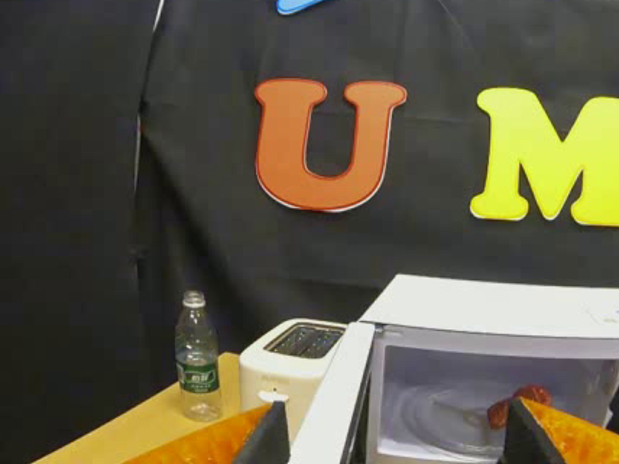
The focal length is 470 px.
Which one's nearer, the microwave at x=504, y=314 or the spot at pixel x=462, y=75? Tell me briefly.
The microwave at x=504, y=314 sits closer.
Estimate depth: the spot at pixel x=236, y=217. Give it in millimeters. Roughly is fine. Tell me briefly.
939 millimetres.
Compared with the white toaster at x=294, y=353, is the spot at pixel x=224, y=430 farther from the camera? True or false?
False.
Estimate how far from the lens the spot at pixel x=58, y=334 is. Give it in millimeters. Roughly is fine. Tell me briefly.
Around 812 millimetres.
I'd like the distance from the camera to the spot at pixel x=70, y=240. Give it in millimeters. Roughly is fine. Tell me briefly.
Depth: 830 millimetres.
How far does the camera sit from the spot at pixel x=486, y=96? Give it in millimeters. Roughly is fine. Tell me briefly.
The depth is 822 millimetres.
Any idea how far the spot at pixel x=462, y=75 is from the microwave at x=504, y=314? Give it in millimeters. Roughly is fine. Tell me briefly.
Estimated: 586 millimetres.
